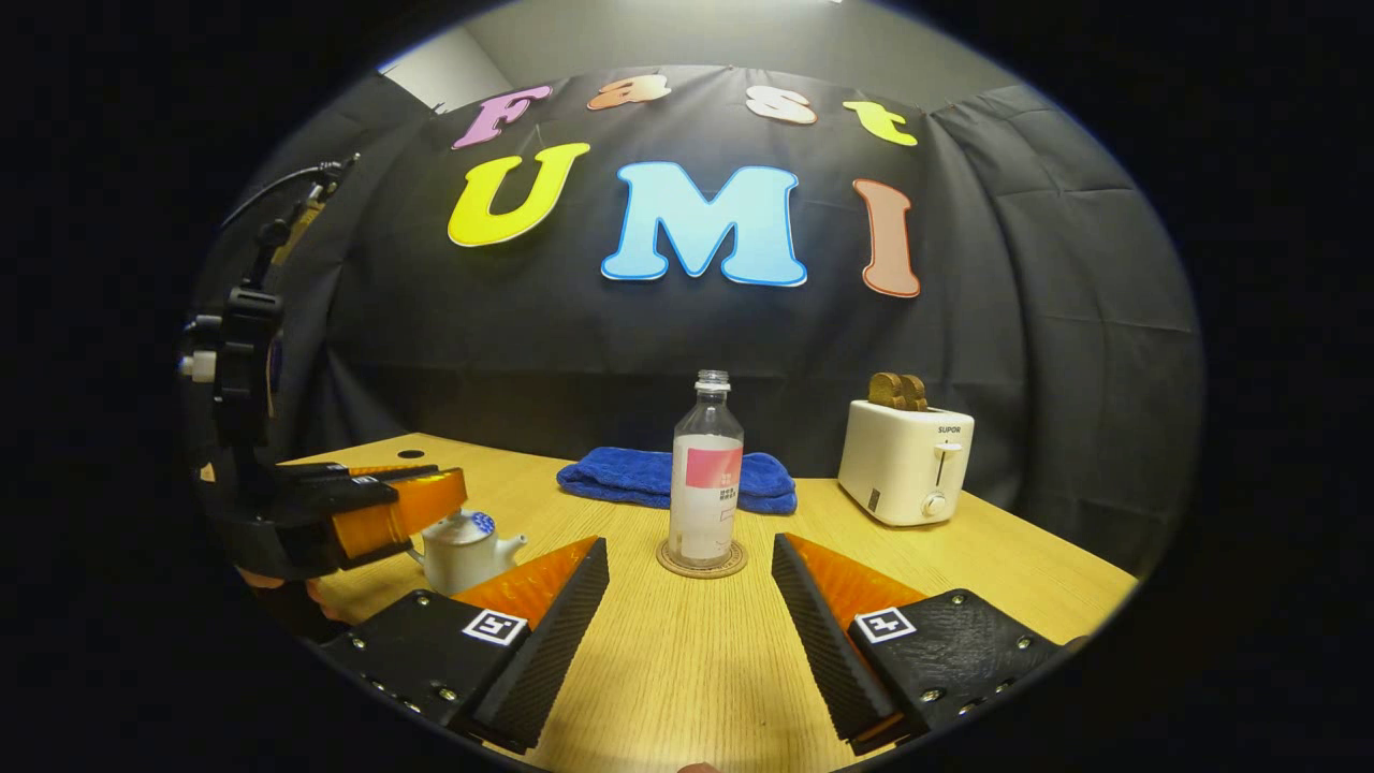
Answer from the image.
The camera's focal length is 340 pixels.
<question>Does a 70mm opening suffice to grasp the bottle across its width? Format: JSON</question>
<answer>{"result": true}</answer>
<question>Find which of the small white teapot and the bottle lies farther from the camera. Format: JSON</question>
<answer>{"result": "bottle"}</answer>
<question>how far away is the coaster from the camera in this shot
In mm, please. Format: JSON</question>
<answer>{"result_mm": 261}</answer>
